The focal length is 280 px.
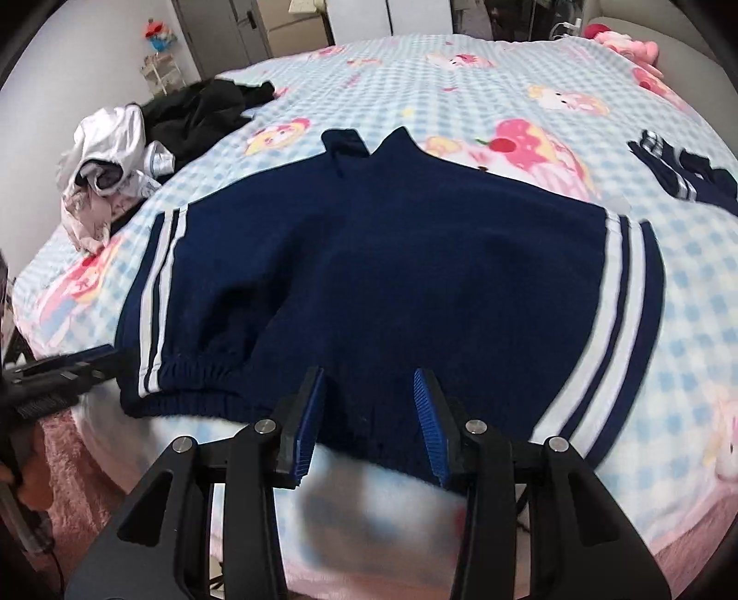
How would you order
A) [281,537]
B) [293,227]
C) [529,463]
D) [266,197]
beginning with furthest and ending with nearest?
1. [266,197]
2. [293,227]
3. [281,537]
4. [529,463]

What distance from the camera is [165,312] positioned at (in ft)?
0.56

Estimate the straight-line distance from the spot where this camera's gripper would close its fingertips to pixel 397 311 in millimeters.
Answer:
36

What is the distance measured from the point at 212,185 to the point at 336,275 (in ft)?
0.83

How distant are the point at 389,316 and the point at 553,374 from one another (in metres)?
0.09

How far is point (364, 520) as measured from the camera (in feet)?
0.31

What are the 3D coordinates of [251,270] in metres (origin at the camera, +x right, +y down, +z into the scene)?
(-0.074, -0.019, 0.171)

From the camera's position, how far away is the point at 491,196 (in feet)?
0.59

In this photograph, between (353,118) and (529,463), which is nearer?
(529,463)

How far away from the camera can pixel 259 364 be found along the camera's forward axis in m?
0.14

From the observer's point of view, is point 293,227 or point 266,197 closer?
point 293,227

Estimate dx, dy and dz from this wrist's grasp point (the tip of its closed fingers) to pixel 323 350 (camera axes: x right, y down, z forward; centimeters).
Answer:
(-2.3, -1.2, 1.0)

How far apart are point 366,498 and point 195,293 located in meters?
0.17

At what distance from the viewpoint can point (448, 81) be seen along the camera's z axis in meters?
0.41

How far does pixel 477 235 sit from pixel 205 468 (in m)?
0.17

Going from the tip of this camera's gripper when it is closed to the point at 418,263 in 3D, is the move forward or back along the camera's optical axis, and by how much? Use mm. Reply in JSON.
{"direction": "forward", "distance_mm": 23}

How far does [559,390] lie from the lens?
10.4 cm

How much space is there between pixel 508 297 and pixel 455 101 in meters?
0.36

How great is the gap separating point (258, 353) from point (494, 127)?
0.34 m

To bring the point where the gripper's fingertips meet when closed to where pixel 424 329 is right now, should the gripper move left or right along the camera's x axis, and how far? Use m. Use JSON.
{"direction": "right", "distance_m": 0.026}

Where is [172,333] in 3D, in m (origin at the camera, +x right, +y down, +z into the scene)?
(-0.134, 0.022, 0.161)

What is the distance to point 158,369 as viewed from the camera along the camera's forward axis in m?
0.15

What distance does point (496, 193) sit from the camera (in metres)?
0.18

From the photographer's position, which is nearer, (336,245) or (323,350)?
(323,350)

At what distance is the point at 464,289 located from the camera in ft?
0.46

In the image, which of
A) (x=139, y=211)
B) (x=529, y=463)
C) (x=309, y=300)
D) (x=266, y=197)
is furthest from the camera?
(x=139, y=211)

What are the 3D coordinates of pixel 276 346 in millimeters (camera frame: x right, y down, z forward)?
(-50, 25, 148)
